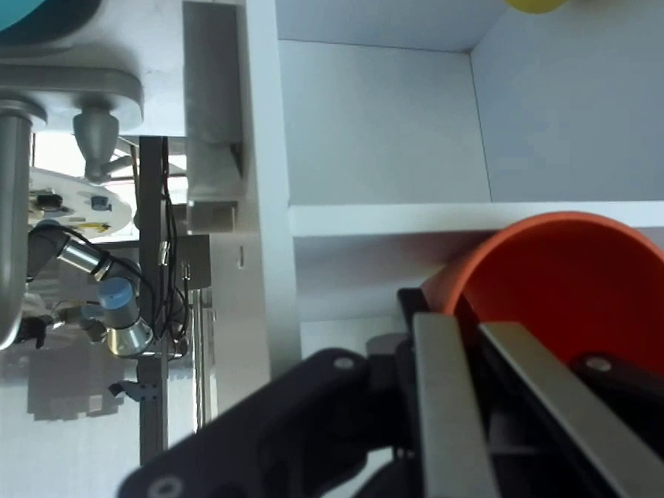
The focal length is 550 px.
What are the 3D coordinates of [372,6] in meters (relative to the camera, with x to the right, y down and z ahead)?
(0.032, -0.196, 0.439)

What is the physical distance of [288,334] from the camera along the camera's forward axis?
14.4cm

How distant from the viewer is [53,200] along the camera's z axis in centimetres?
204.4

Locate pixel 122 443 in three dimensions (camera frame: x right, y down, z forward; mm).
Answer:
(-1546, 1435, 4024)

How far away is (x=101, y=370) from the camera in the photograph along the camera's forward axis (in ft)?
13.341

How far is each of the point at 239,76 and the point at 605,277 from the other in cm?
14.4

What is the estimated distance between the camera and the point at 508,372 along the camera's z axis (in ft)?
0.393

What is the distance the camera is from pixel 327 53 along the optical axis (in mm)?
486

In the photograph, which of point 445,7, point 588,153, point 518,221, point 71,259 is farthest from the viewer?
point 71,259

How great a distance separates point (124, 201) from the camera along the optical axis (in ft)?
7.153

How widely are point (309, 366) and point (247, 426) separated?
24 millimetres

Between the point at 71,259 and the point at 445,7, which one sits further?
the point at 71,259

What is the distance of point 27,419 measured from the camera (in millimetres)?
3962

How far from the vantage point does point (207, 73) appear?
0.180 m

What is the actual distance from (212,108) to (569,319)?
6.05 inches

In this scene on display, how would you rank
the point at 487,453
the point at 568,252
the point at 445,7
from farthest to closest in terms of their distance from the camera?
the point at 445,7 → the point at 568,252 → the point at 487,453

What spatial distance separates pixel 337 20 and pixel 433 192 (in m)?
0.168

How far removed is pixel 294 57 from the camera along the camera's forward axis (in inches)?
18.84

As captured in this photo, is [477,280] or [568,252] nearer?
[568,252]

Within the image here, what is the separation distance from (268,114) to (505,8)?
1.244ft

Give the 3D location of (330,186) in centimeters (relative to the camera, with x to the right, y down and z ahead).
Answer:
(-0.1, -5.4, 47.1)

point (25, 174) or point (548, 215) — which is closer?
point (548, 215)

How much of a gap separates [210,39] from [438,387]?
140 mm
